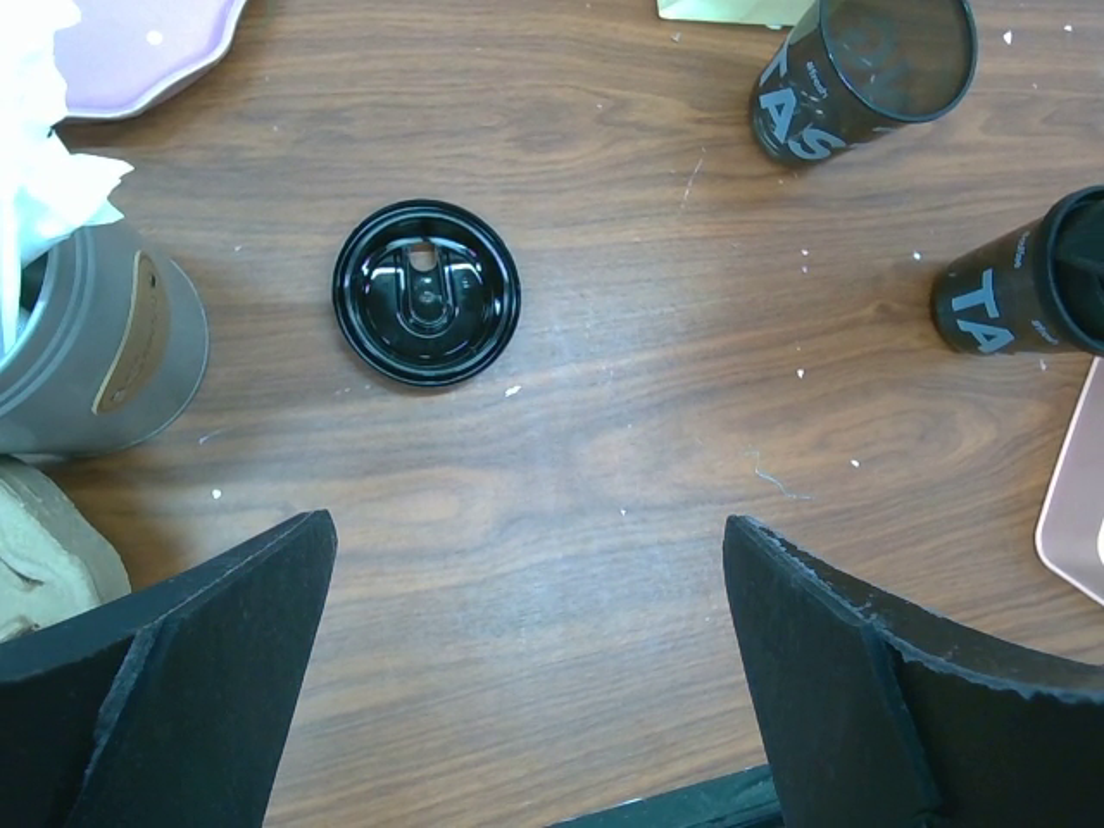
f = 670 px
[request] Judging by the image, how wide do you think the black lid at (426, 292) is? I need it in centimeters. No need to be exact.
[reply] It's about 9 cm across.
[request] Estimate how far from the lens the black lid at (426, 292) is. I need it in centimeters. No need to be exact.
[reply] Its depth is about 34 cm.
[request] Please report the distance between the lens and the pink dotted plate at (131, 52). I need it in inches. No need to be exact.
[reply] Approximately 12 in.
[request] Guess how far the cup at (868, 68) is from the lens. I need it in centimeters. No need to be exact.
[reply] It's about 38 cm away.
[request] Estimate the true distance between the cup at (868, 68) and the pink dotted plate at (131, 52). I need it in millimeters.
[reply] 381 mm
